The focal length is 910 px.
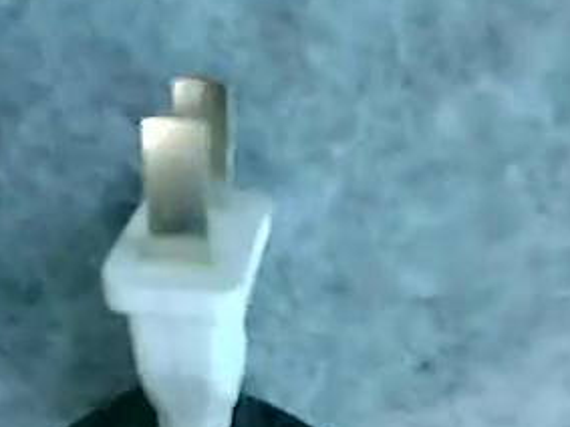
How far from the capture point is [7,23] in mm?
96

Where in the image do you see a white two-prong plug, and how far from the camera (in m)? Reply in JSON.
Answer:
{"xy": [184, 266], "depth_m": 0.088}

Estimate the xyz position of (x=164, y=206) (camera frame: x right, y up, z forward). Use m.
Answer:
(-0.012, 0.001, 0.088)

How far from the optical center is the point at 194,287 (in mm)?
86

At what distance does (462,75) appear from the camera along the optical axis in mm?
102

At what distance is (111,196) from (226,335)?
0.93 inches

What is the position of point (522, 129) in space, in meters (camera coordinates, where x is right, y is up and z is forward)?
(0.027, 0.010, 0.105)

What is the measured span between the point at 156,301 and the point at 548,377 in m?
0.057

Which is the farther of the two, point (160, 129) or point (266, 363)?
point (266, 363)

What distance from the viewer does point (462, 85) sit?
0.103m

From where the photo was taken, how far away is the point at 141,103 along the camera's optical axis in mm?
101

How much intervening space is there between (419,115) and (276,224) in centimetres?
2.1

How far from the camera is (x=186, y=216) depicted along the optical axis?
0.291 feet

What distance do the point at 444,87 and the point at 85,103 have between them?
4.0 centimetres

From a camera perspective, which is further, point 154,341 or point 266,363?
point 266,363

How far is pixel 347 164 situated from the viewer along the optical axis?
4.12 inches

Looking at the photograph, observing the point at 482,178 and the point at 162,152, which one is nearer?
the point at 162,152

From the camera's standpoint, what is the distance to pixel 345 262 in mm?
109
